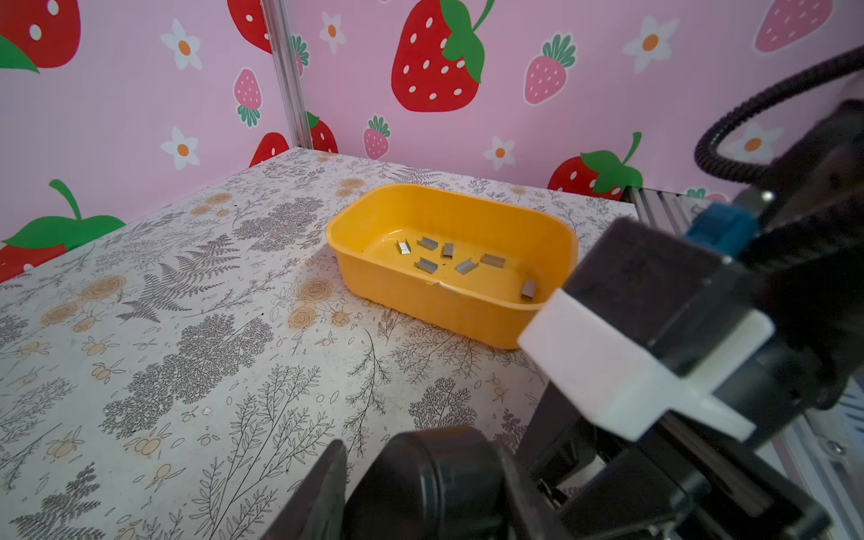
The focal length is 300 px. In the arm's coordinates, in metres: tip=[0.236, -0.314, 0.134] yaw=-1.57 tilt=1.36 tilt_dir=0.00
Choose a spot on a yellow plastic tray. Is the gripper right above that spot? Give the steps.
Yellow plastic tray: pixel (475, 304)
Going straight down, the gripper lands at: (417, 457)
Offset right in the image ≈ 0.046 m
Offset up in the image ≈ 0.142 m
Image right, in the arm's axes = (cos(yaw), sin(yaw)) = (cos(-1.57), sin(-1.57)) = (0.001, -1.000)
Image up, in the arm's axes = (-sin(yaw), cos(yaw)) = (1.000, 0.001)
Move = offset right × image right + offset up × image up = 0.046 × (0.001, -1.000) + 0.142 × (1.000, 0.001) = (0.142, -0.046) m
Goal = tip + move = (0.236, -0.314) + (0.142, -0.046) = (0.378, -0.360) m
Distance to move = √(0.142² + (-0.046)²) = 0.149 m
Lined up (within 0.02 m)? 0.149 ≥ 0.02, so no
